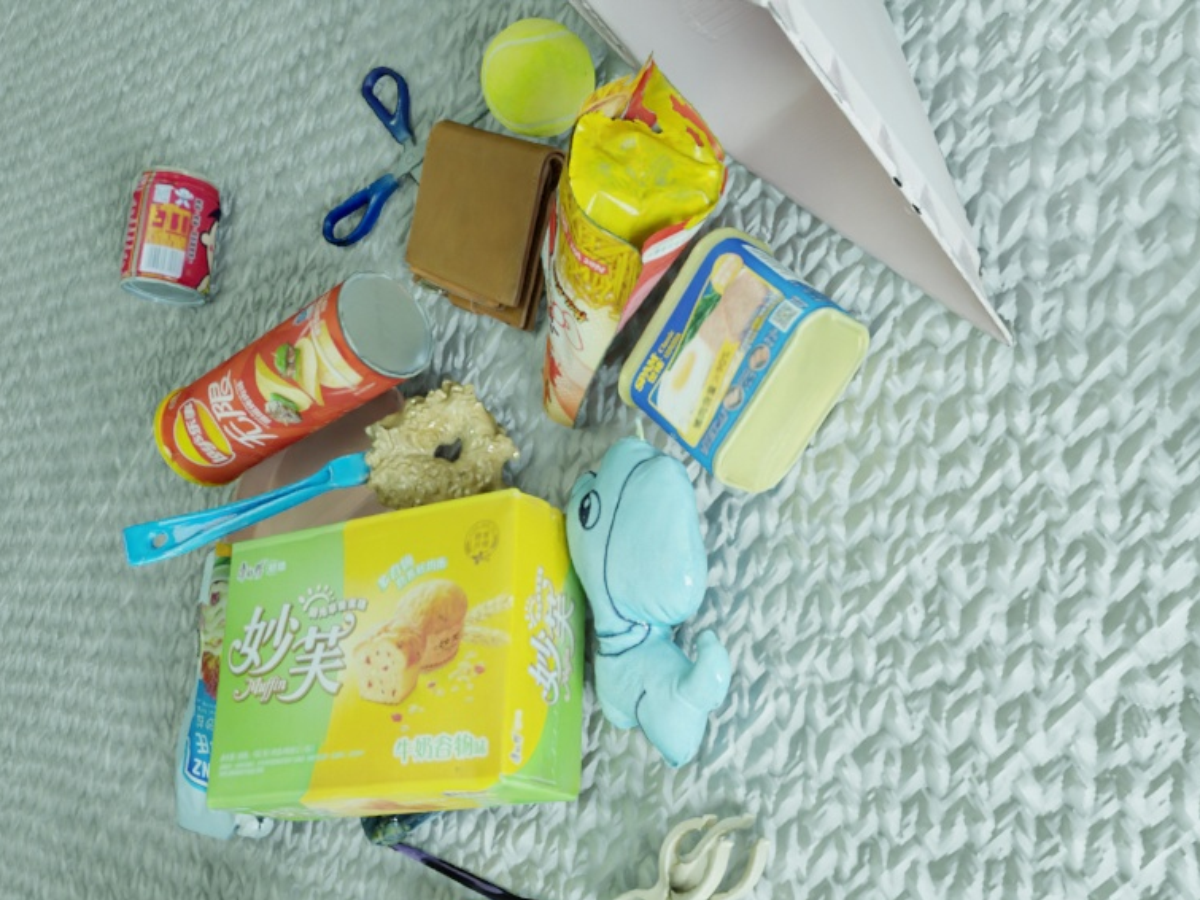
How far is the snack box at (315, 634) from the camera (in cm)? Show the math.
Edges: (221, 653), (584, 653)
Actual span across the line of sight: about 19.9 cm
Span in pixels = 584 - 221 = 363 px
Focal length: about 1460 px
Distance from the camera = focal length * actual span / span in pixels = 1460 * 19.9 / 363 = 80.0 cm
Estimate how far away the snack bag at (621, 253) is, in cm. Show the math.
Edges: (719, 143), (545, 408)
Actual span across the line of sight: about 15.9 cm
Span in pixels = sqrt((719 - 545)^2 + (408 - 143)^2) = 317 px
Distance from the camera = focal length * actual span / span in pixels = 1460 * 15.9 / 317 = 73.2 cm
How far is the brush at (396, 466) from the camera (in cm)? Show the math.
Edges: (129, 566), (484, 405)
Actual span across the line of sight: about 23.0 cm
Span in pixels = sqrt((484 - 129)^2 + (566 - 405)^2) = 390 px
Distance from the camera = focal length * actual span / span in pixels = 1460 * 23.0 / 390 = 86.1 cm
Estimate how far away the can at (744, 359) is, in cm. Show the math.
Edges: (827, 297), (698, 463)
Actual span across the line of sight: about 10.1 cm
Span in pixels = sqrt((827 - 698)^2 + (463 - 297)^2) = 210 px
Distance from the camera = focal length * actual span / span in pixels = 1460 * 10.1 / 210 = 70.2 cm
